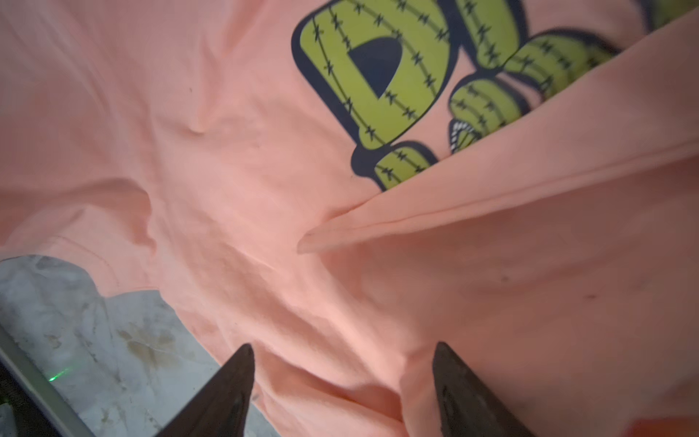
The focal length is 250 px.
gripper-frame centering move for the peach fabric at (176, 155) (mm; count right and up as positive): [-108, 48]
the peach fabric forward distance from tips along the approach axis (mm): 99
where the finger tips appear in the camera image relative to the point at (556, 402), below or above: above
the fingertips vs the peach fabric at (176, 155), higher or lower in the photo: lower
